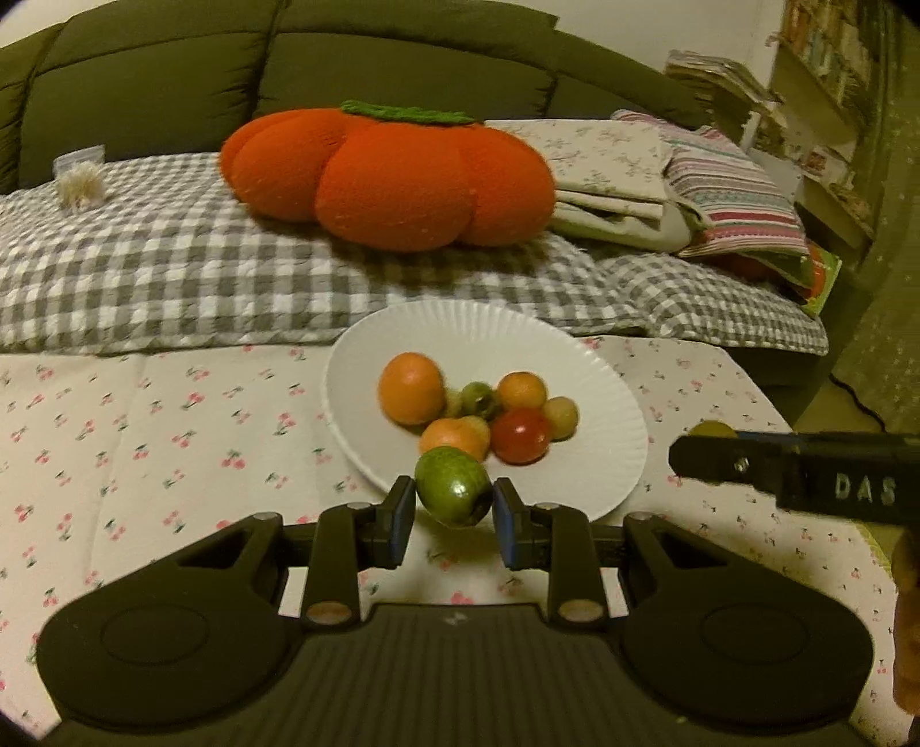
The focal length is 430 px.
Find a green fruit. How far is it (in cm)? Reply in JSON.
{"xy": [454, 486], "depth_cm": 14.2}
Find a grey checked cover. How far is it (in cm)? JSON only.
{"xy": [173, 276], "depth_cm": 27.8}
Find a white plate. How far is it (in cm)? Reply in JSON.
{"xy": [604, 401], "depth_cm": 29.5}
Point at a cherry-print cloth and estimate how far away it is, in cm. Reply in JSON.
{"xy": [143, 437], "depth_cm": 22.1}
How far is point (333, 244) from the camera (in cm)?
34.3
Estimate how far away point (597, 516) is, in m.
0.20
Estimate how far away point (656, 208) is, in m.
0.51
